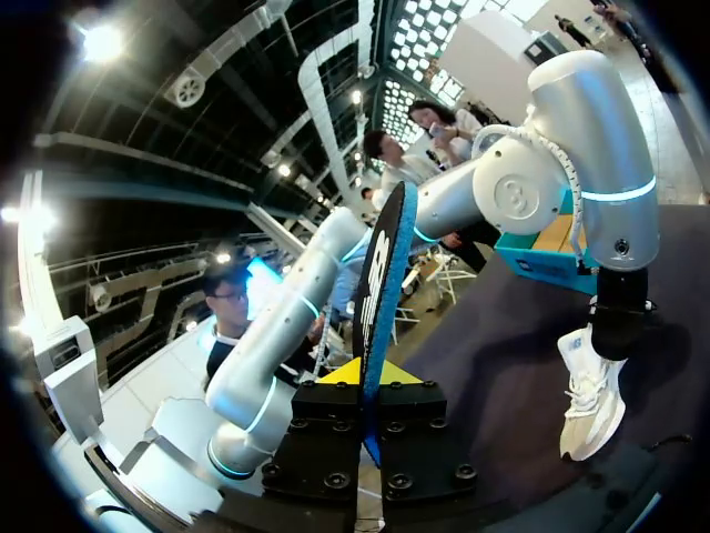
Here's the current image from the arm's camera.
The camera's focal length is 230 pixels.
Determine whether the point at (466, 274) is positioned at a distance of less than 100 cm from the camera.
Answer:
No
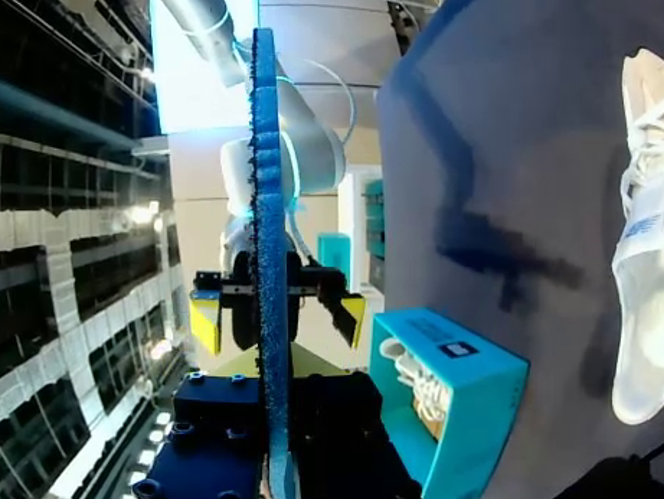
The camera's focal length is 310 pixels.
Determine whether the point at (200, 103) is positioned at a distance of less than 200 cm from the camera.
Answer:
Yes
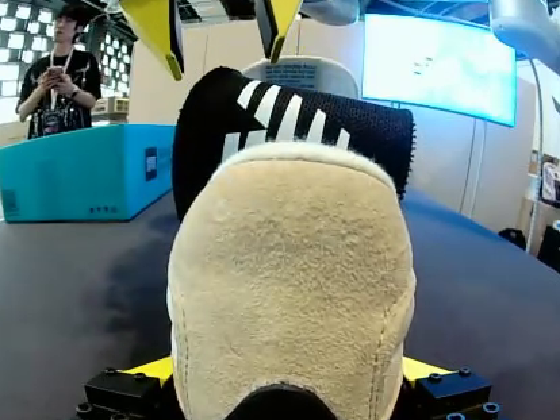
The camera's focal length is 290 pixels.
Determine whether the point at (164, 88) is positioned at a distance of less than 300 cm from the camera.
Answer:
Yes
